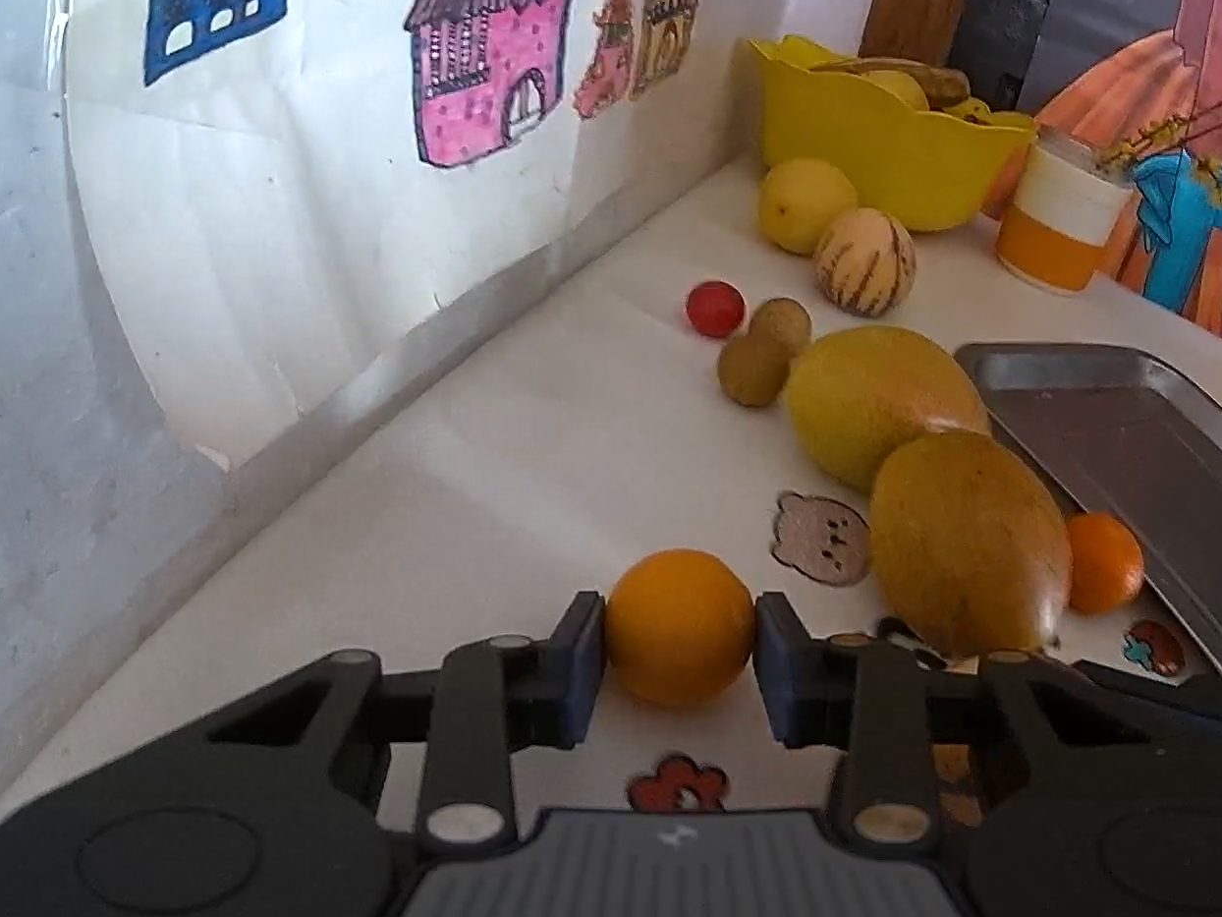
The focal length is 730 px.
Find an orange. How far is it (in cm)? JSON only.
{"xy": [681, 630], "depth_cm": 13.6}
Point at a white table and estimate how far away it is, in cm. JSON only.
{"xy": [438, 502], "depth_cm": 19.4}
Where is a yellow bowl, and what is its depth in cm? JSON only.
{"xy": [870, 148], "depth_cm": 41.6}
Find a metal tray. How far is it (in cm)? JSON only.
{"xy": [1155, 463], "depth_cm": 31.0}
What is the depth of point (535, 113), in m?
0.222
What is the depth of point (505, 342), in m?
0.263
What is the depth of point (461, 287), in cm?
21.3
